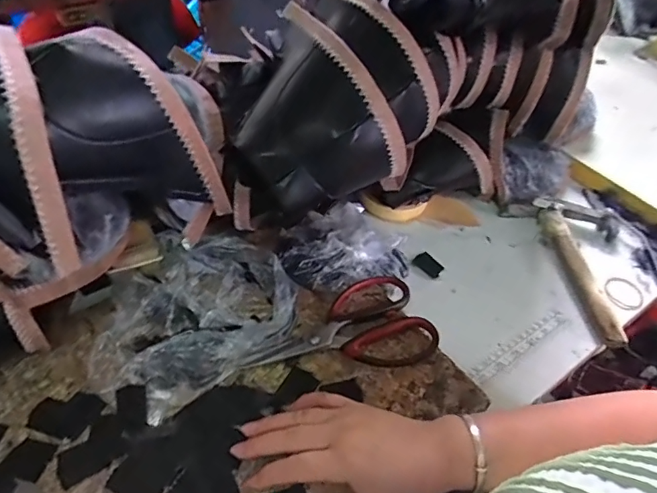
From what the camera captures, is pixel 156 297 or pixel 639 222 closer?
pixel 156 297

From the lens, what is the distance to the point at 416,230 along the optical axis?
594mm

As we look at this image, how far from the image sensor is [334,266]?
501 mm

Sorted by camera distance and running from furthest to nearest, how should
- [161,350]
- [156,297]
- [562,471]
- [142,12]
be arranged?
[142,12]
[156,297]
[161,350]
[562,471]

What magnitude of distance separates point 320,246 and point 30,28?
1.118m

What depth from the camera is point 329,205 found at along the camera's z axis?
43.4 centimetres

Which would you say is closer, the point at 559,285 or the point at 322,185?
the point at 322,185

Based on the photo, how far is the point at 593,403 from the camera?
0.380 metres

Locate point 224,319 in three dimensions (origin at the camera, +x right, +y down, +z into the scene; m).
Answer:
(-0.095, 0.067, 0.438)

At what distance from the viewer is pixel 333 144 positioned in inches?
16.19

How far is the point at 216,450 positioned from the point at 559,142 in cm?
61.4

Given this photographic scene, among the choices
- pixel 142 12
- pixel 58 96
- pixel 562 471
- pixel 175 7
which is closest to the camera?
pixel 562 471

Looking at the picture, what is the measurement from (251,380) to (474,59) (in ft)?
1.416

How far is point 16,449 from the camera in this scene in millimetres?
374

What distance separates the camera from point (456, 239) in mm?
606

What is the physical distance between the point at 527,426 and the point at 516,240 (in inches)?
11.68

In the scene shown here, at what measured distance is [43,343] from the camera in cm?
40.2

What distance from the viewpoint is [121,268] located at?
0.481 metres

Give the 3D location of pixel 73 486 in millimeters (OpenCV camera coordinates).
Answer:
(-192, 181, 360)

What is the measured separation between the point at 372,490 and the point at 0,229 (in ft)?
0.976

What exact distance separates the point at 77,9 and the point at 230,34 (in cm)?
42.1

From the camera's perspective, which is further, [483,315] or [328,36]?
[483,315]

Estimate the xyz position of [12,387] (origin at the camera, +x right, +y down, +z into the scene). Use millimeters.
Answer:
(-269, 120, 407)
